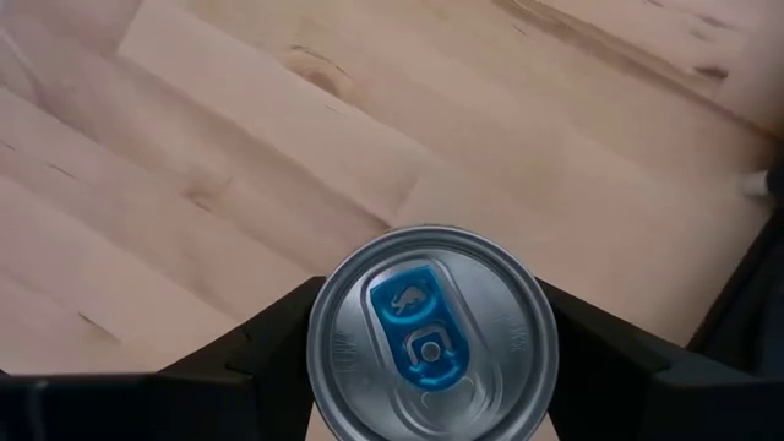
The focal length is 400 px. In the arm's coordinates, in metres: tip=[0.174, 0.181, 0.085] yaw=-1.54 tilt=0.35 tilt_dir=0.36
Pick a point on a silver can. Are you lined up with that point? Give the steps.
Silver can: pixel (434, 335)
Spot straight below the gripper: (426, 289)
Offset right in the image: about 0.003 m
Offset up in the image: about -0.003 m
Image right, in the arm's axes = (cos(yaw), sin(yaw)) = (cos(-1.54), sin(-1.54)) = (0.031, -1.000)
Image up, in the arm's axes = (-sin(yaw), cos(yaw)) = (1.000, 0.031)
Move = offset right * image right + offset up * image up = 0.003 * (0.031, -1.000) + (-0.003) * (1.000, 0.031) = (-0.003, -0.003) m
New position = tip + move = (0.174, 0.181) + (-0.003, -0.003) = (0.171, 0.178) m
Length of the move = sqrt((-0.003)^2 + (-0.003)^2) = 0.004 m
Lined up (within 0.02 m)? 0.004 < 0.02, so yes
